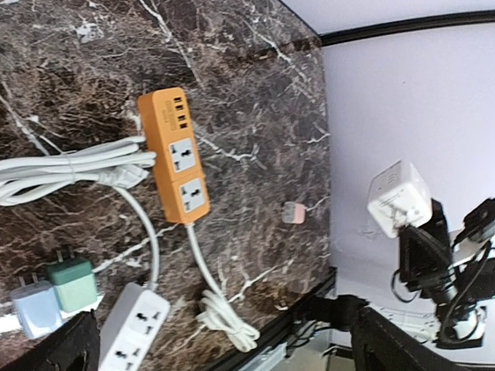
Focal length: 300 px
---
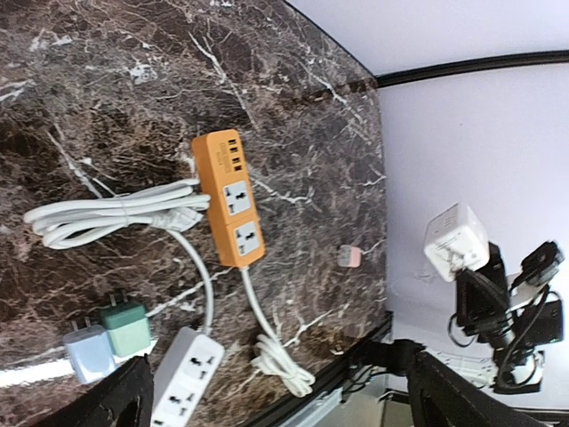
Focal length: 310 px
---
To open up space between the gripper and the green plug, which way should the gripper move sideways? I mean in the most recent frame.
right
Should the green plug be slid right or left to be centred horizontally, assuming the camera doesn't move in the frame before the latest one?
right
